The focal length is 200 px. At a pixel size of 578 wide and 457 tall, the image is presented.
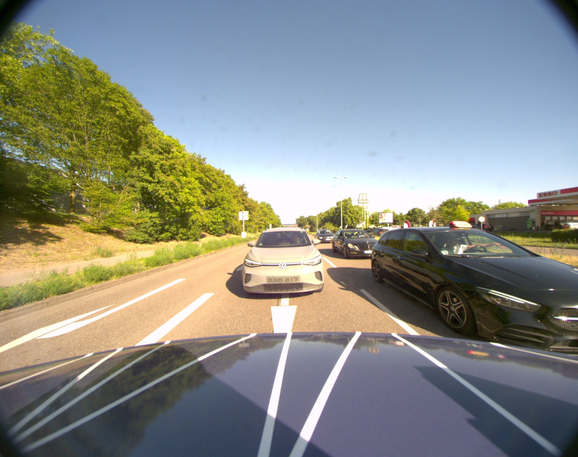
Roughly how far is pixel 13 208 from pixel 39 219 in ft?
4.29

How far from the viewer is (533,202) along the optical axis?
34584mm

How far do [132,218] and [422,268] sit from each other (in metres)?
16.8

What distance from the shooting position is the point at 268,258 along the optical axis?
4.62 m

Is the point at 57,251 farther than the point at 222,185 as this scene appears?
No

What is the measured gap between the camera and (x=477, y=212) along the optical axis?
6210 centimetres

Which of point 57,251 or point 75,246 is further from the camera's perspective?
point 75,246

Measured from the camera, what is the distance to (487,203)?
62302 millimetres

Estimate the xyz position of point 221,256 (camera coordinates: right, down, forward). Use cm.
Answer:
(-458, 172, 1367)

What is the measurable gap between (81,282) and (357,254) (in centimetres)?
982

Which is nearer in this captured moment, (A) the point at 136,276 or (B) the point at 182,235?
(A) the point at 136,276

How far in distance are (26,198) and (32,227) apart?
1.74 metres

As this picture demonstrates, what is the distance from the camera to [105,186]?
54.8ft

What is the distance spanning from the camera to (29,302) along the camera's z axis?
14.1ft

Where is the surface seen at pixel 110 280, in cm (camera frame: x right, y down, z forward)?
(-567, 158, 640)

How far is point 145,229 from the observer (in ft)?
47.5

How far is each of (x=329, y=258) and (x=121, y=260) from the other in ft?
35.9

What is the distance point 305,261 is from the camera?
4.46 meters

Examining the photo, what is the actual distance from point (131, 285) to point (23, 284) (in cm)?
274

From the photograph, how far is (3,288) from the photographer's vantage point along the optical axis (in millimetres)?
5664

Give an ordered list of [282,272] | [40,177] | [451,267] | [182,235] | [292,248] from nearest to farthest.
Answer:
[451,267] < [282,272] < [292,248] < [40,177] < [182,235]

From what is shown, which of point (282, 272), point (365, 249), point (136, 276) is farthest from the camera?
point (365, 249)

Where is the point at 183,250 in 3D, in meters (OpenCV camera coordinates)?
(-5.89, 1.07, 11.20)
